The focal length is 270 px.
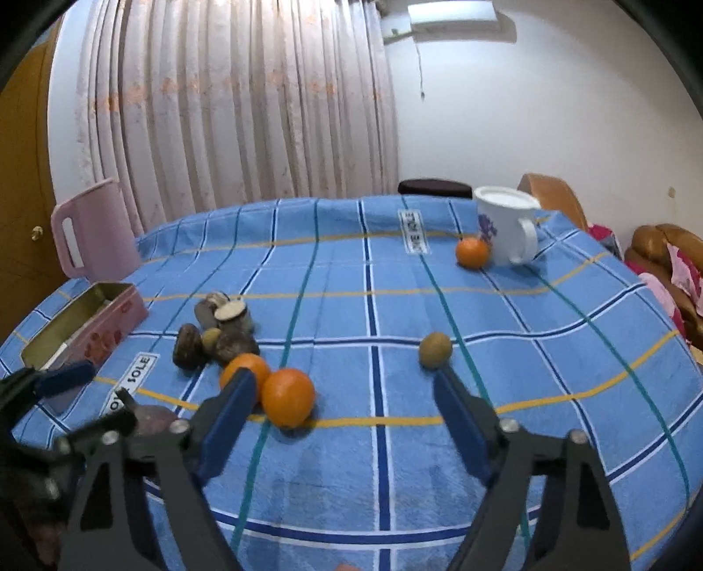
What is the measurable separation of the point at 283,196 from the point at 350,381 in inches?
57.73

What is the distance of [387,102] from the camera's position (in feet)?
6.45

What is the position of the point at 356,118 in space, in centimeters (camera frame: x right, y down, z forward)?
(10.3, -145.3, 178.5)

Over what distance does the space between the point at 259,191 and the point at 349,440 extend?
148.2 cm

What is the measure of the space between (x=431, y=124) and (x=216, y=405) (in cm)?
271.7

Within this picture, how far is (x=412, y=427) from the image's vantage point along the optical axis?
15.3 cm

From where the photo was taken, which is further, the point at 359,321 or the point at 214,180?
the point at 214,180

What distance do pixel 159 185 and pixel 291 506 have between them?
1271 mm

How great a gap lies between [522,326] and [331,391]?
0.637 ft

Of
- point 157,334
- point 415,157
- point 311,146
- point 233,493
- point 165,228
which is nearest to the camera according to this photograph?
point 233,493

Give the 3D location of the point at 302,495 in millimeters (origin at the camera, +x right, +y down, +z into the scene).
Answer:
(-22, 108, 120)

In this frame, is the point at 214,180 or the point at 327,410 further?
the point at 214,180

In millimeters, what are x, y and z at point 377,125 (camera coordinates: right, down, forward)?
(298, -1534, 1979)

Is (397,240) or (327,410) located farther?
(397,240)

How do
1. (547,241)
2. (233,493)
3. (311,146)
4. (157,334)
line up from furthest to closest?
(311,146)
(547,241)
(157,334)
(233,493)

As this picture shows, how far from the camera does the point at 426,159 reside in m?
2.24

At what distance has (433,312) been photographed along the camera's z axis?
25.5 cm

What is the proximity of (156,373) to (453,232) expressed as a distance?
0.44 meters

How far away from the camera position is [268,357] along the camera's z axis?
222mm

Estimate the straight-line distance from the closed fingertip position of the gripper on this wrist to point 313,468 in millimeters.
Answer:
65

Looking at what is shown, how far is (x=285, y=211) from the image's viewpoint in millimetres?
453

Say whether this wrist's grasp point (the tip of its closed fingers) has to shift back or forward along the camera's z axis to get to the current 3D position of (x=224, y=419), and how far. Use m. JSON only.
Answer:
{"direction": "back", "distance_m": 0.052}

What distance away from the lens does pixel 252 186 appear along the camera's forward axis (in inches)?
52.06

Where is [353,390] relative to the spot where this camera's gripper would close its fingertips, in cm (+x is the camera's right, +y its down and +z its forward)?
(0.7, 2.8, 5.6)

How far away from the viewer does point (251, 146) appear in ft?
3.98

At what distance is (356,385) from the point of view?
18.9 centimetres

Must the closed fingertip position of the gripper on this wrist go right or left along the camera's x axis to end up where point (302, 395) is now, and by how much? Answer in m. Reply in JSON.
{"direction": "left", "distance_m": 0.026}
